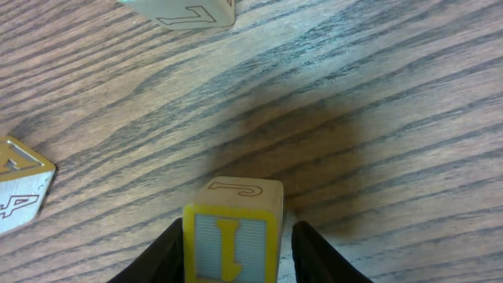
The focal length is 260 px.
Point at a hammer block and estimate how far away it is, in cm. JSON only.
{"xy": [233, 213], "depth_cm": 7.3}
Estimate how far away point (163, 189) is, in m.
0.113
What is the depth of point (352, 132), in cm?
9.6
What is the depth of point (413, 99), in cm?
9.1
